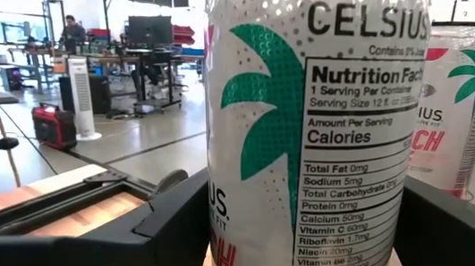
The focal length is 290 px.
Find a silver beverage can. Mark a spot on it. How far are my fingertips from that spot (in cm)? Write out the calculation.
Where the fingertips would meet: at (300, 174), depth ≈ 10.9 cm
Silver beverage can: at (319, 125), depth ≈ 6.2 cm
Forward = object depth - fingertip depth = 6.2 - 10.9 = -4.7 cm
Right of the fingertips ≈ 0.0 cm
Down from the fingertips ≈ -1.9 cm
Distance = sqrt(forward^2 + right^2 + down^2) = sqrt((-4.7)^2 + 0.0^2 + (-1.9)^2) = 5.1 cm
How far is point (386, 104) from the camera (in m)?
0.06
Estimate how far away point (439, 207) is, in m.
0.07
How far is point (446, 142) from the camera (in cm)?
18.6
